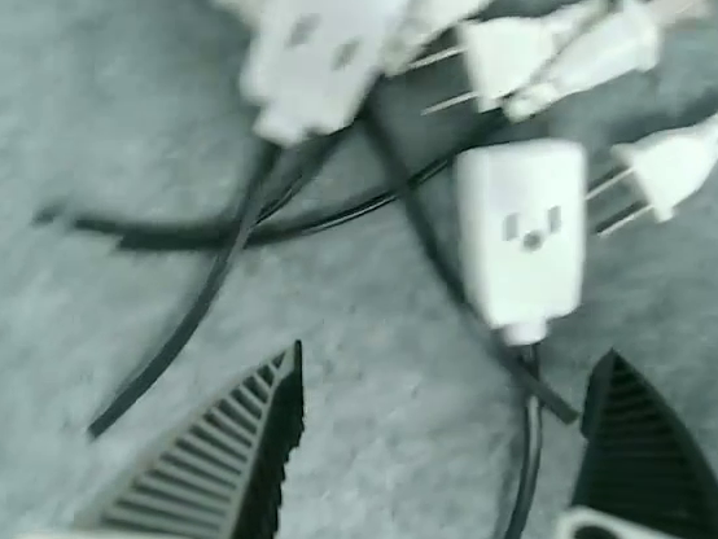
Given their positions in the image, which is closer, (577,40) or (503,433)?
(577,40)

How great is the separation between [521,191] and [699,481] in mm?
84

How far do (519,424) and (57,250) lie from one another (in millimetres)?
158

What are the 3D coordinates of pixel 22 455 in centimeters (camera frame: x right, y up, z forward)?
(-12.4, -6.9, 21.8)

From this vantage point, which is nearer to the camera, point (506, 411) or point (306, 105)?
point (306, 105)

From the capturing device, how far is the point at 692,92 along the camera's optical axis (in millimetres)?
156

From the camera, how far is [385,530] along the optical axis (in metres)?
0.221

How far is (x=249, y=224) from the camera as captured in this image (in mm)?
174

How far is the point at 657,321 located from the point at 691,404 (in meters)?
0.034

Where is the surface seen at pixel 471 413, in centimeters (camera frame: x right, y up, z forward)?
(3.7, -4.8, 19.7)

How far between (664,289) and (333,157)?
106 mm

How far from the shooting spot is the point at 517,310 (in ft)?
0.543

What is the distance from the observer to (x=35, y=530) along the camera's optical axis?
0.762ft

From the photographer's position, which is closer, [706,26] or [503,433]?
[706,26]

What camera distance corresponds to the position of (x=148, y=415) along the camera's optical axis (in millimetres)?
207

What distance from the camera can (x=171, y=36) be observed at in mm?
153

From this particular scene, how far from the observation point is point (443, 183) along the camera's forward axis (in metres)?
0.165

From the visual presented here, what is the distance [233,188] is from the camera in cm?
17.0

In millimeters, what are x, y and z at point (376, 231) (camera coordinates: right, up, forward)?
(5, 11, 171)
